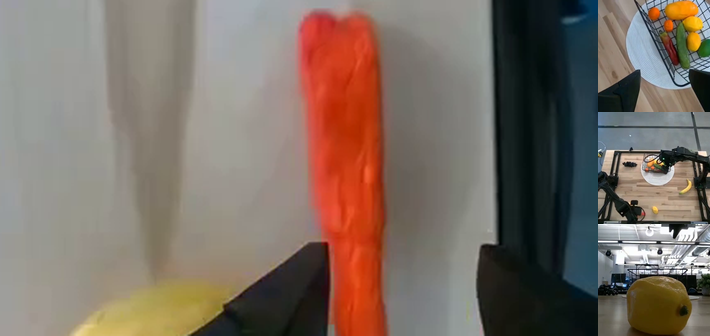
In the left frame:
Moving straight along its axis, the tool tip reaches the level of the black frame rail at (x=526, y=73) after 0.096 m.
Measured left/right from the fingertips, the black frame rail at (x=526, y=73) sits 0.048 m to the right.
